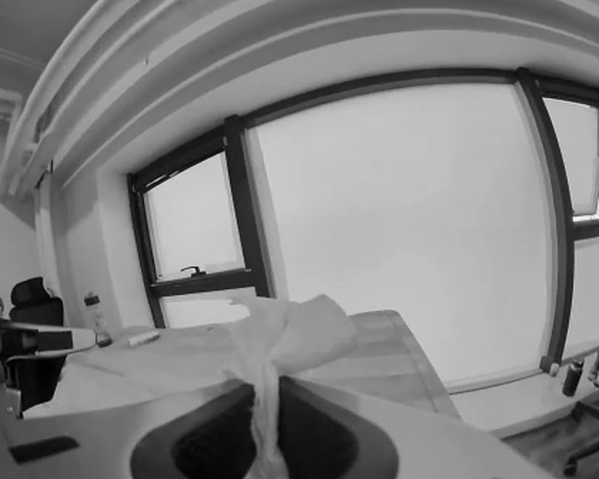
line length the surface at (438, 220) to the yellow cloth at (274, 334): 112 centimeters
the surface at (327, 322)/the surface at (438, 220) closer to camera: the surface at (327, 322)
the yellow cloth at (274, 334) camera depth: 10 centimeters
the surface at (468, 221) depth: 94 centimeters
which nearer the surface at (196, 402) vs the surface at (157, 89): the surface at (196, 402)
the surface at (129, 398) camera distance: 33 centimeters
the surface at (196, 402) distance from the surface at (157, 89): 140 centimeters
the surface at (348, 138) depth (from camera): 107 centimeters
